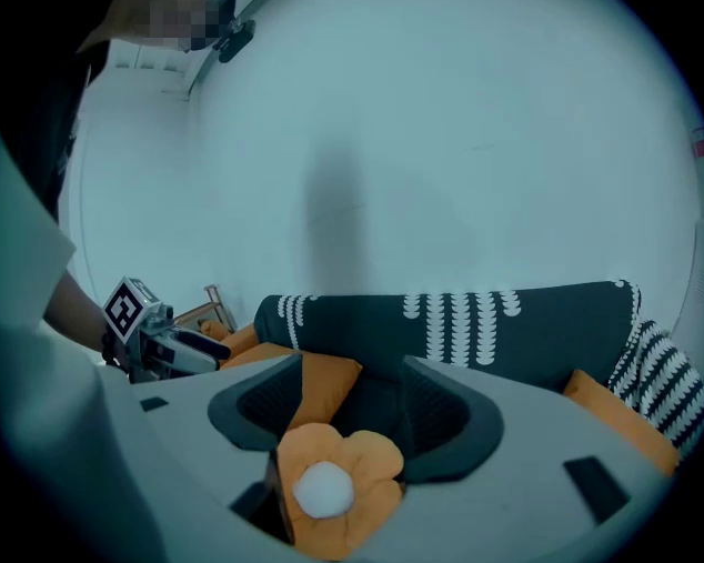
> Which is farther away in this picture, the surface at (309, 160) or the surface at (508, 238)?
surface at (309, 160)
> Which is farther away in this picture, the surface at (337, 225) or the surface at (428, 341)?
surface at (337, 225)
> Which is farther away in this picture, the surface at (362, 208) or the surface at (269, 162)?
surface at (269, 162)
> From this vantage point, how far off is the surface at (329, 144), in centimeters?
43.9
